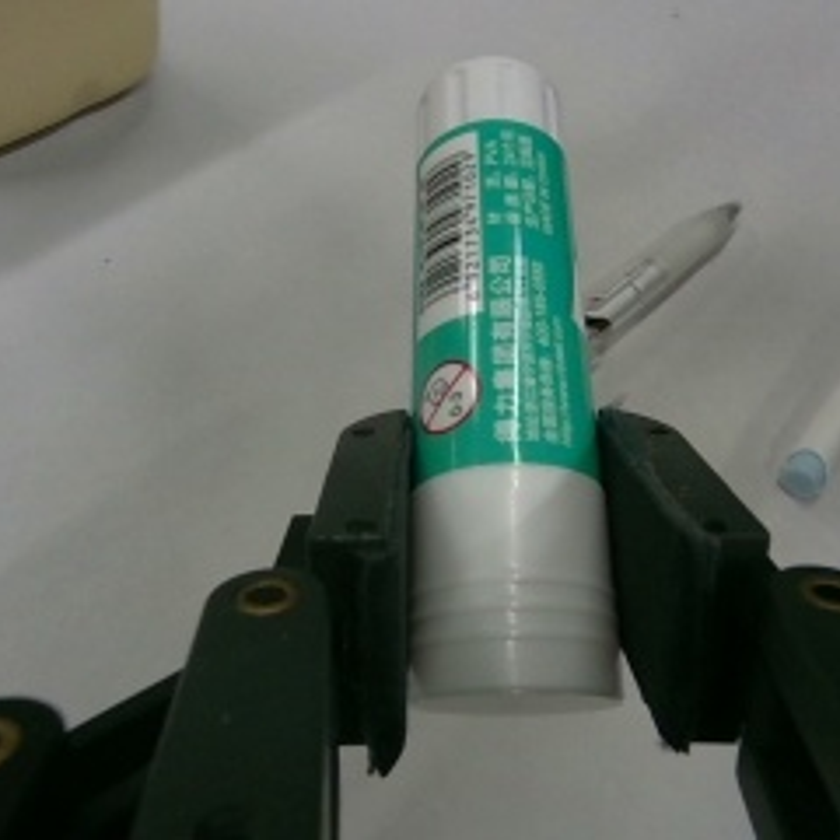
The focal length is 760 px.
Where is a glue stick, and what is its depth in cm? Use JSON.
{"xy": [509, 600], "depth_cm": 7.5}
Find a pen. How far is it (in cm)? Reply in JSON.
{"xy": [673, 253], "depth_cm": 23.9}
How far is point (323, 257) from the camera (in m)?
0.217
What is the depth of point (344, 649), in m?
0.069
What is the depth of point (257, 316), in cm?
20.2
